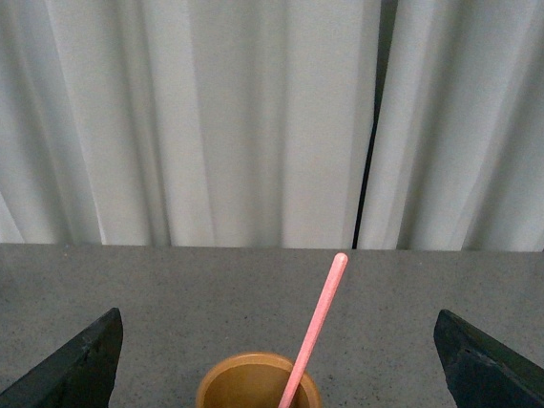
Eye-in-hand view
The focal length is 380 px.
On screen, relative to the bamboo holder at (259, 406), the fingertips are higher.
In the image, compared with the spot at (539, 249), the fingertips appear lower.
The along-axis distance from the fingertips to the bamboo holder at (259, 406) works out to 0.12 meters.
